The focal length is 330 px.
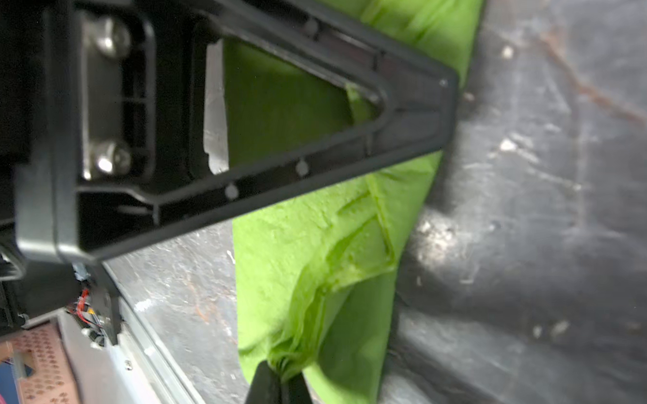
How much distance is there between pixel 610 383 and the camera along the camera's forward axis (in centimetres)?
7.2

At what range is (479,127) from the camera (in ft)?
0.25

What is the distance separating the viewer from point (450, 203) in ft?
0.27

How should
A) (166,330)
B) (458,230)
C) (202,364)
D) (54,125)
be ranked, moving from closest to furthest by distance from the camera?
(54,125) < (458,230) < (202,364) < (166,330)

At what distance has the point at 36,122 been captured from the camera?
0.175ft

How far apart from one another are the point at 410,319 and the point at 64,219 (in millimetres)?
88

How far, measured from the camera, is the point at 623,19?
2.38 inches

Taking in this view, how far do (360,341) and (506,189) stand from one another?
0.183ft

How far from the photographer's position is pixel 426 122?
0.231 feet

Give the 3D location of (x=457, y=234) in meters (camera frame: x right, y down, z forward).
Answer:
(0.032, 0.007, 0.084)

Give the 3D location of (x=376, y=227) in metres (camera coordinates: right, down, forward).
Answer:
(0.013, 0.006, 0.087)

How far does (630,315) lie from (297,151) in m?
0.07

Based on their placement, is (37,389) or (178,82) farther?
(37,389)

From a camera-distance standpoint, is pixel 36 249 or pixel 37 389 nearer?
pixel 36 249

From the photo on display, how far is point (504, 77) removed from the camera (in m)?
0.07

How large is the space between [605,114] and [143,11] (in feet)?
0.28

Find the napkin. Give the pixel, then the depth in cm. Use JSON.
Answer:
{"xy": [301, 246], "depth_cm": 11.0}

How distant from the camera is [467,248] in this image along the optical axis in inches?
3.27
